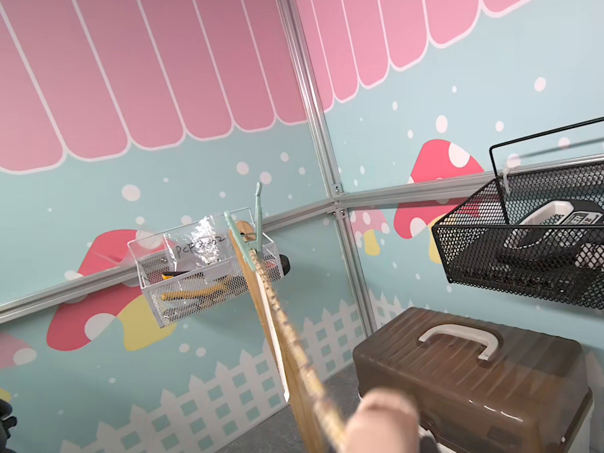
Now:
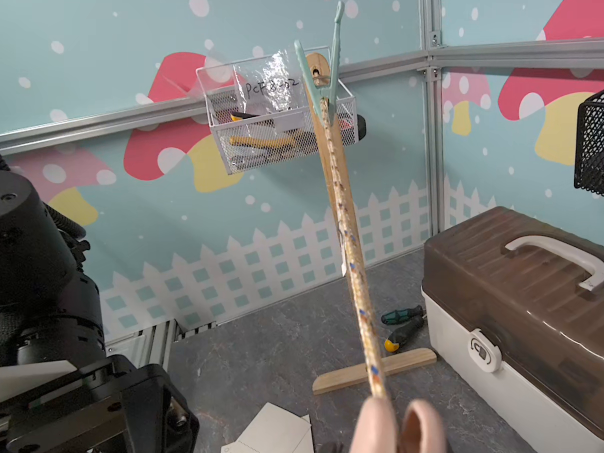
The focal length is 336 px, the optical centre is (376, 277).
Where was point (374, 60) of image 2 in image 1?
[289, 211]
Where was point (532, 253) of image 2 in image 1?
[440, 340]
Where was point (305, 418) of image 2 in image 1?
out of view
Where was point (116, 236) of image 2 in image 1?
[30, 417]
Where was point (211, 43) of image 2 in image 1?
[142, 219]
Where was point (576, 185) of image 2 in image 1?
[450, 281]
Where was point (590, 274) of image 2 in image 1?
[485, 346]
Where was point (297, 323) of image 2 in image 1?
out of view
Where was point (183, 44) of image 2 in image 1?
[114, 223]
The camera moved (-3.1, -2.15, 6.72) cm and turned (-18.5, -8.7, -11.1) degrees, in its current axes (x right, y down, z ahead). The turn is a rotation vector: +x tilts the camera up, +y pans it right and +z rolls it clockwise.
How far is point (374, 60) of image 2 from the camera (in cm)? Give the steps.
Match in image 1: (289, 211)
Lens distortion: small, but non-square pixels can throw off triangulation
Depth ≈ 71.2 cm
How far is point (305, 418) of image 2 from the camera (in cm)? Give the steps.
Match in image 1: out of view, so can't triangulate
Depth ≈ 55.3 cm
